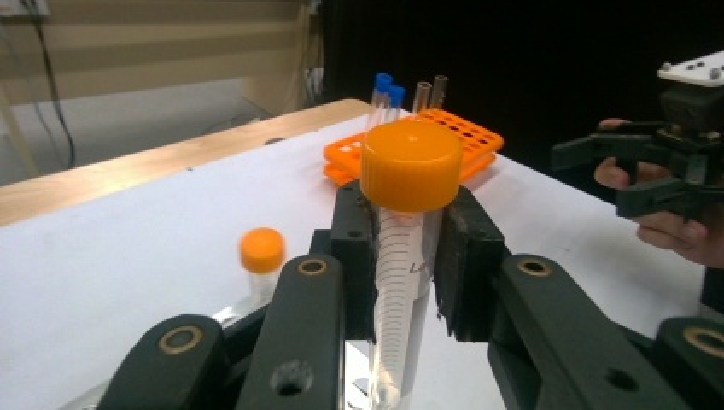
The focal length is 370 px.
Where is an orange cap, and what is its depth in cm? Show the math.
Position in the image: (410, 149)
Edge pixels: (362, 166), (460, 166)
Size in the image = 460 − 362 = 98 px
Actual size ≈ 2.2 cm
Depth = focal length × actual size / size in the image = 370 × 2.2 / 98 = 8.3 cm
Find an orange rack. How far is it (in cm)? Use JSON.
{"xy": [480, 140], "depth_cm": 50.5}
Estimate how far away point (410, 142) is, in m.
0.087
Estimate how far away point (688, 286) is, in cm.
38.1
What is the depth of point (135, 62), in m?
1.369
